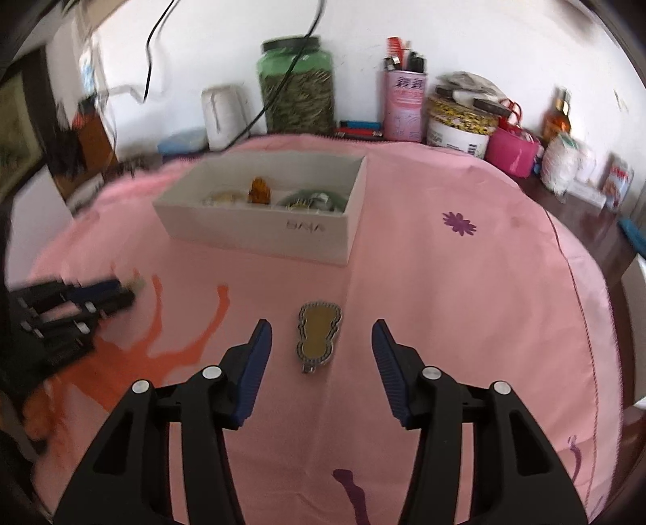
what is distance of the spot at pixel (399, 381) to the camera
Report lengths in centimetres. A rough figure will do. Roughly 7 centimetres
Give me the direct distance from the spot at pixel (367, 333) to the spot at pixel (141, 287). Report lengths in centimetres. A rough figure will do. Roughly 20 centimetres
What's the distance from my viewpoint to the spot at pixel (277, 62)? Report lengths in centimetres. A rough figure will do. Roughly 25 centimetres
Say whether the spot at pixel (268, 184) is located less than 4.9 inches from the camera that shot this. No
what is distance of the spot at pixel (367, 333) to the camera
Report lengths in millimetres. Roughly 145 millimetres
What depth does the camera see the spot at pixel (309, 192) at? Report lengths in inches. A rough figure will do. Roughly 9 inches
